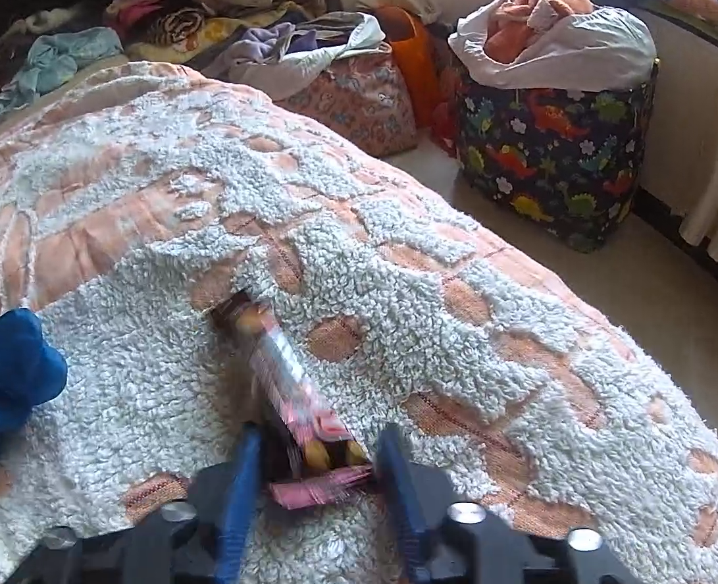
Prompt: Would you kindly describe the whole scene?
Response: A gripper with blue-edged fingers is above a textured white and peach cover, with a narrow, colourful wrapped item between its fingers. A blue object sits at the left edge. Behind, there are heaps of fabric and several patterned or coloured bags, some of them filled with cloth.

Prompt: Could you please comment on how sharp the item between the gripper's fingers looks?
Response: It looks blurred, most likely because of motion, while much of the cover around it is clearer.

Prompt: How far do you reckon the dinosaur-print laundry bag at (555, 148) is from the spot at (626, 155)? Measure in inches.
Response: roughly 7.2 inches

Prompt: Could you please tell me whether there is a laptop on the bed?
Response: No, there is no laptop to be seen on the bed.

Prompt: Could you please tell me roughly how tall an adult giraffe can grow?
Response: About 5 to 6 metres

